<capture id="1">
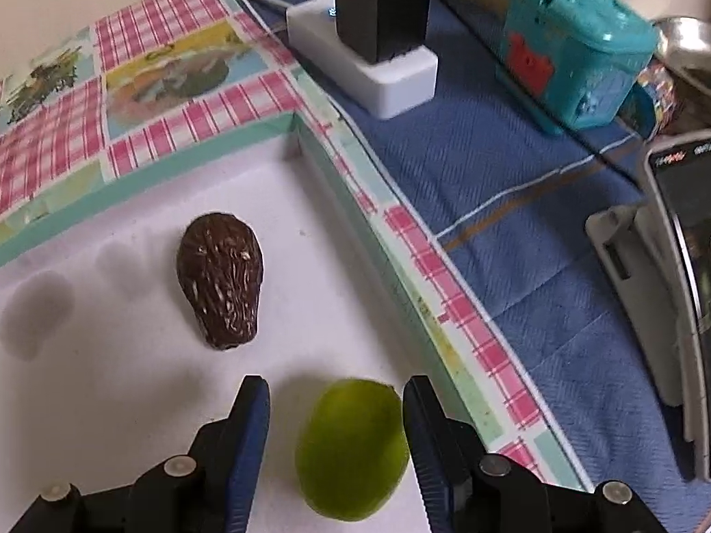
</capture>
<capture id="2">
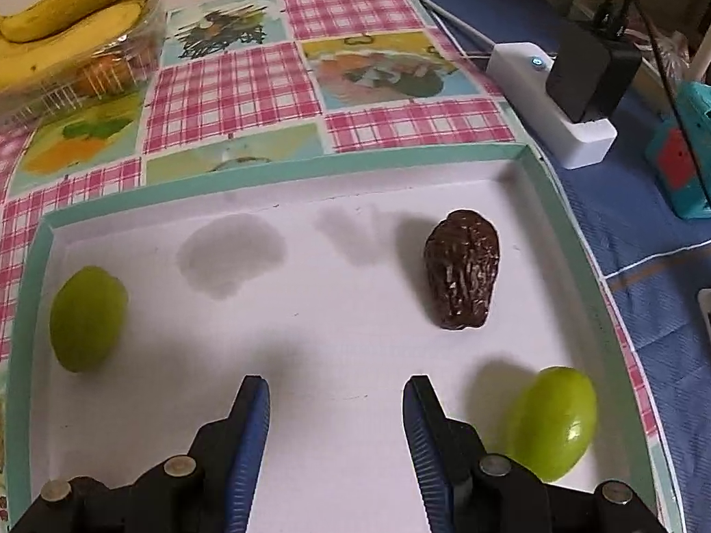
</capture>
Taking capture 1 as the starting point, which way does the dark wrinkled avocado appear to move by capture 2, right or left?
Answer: Right
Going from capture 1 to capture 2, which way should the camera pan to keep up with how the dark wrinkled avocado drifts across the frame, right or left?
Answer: Right
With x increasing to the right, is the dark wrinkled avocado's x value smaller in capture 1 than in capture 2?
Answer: Yes
